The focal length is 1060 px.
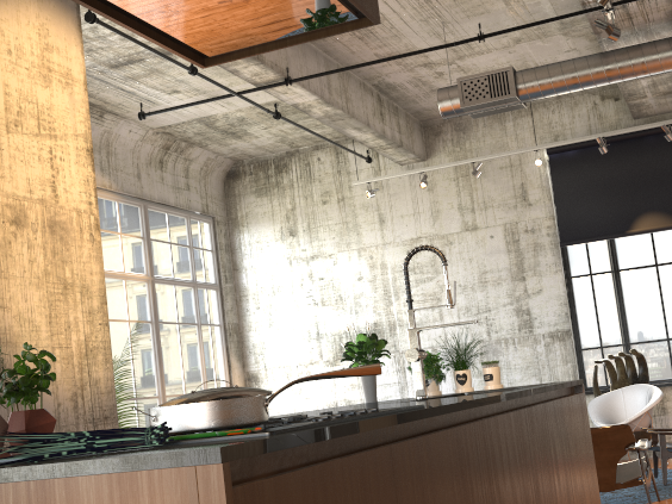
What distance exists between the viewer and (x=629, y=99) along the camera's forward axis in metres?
13.9

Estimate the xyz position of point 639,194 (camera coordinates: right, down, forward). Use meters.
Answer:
(4.21, -0.79, 14.93)

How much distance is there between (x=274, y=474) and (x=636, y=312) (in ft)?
44.7

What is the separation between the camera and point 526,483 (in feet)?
12.9

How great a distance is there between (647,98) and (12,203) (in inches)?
397

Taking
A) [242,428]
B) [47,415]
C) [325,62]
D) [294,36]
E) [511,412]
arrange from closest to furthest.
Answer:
[242,428]
[47,415]
[294,36]
[511,412]
[325,62]

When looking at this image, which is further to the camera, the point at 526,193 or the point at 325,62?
the point at 526,193

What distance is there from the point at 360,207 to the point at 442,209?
4.26 feet

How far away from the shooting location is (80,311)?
6319mm

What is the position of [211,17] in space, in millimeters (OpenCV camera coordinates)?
(-388, -729, 3283)

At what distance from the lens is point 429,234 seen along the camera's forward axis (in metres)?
16.0

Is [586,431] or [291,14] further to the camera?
[586,431]

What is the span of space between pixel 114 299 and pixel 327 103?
3.94 meters

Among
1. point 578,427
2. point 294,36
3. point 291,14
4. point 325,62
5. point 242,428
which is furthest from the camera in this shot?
point 325,62

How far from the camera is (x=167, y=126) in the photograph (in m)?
14.6

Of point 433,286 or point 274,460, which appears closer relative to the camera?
point 274,460

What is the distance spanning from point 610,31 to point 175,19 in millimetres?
5083

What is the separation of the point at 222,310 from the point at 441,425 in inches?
537

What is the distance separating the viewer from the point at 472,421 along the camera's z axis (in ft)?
11.6

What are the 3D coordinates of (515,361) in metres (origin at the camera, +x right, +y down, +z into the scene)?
(2.58, 1.58, 15.35)

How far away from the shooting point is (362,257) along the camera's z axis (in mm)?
16292

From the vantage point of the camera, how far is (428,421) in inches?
120

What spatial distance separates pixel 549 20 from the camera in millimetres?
10182
